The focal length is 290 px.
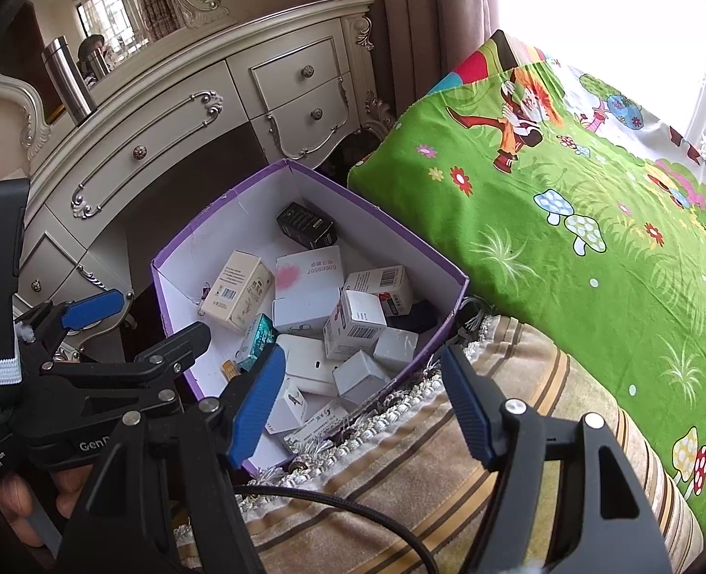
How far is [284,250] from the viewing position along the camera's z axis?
428 millimetres

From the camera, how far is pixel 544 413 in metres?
0.120

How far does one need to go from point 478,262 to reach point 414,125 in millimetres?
180

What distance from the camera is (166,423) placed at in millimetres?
70

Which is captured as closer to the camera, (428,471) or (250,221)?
(428,471)

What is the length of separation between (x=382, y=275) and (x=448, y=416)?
0.200 metres

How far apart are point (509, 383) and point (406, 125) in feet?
0.958

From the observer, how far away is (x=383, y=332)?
11.30 inches

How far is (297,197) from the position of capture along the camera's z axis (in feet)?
1.377

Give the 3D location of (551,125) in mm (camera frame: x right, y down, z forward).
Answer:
(329, -264, 341)

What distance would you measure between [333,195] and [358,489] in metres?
0.303

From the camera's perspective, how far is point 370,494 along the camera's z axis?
0.106 meters

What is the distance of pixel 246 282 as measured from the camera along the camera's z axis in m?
0.349

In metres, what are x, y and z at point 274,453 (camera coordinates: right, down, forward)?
(-0.087, 0.182, 0.270)

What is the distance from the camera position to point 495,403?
77 mm

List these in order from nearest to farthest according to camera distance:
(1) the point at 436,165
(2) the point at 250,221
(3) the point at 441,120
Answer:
(1) the point at 436,165 → (3) the point at 441,120 → (2) the point at 250,221

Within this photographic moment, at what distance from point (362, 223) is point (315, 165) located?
1.352 feet

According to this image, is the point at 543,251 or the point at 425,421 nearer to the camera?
the point at 425,421

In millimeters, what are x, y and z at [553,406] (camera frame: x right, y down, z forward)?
(110, 69, 123)

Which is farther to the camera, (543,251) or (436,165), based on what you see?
(436,165)

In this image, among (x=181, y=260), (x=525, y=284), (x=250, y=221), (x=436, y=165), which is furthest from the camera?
(x=250, y=221)

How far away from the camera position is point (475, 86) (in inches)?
11.96

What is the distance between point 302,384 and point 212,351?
13.8cm
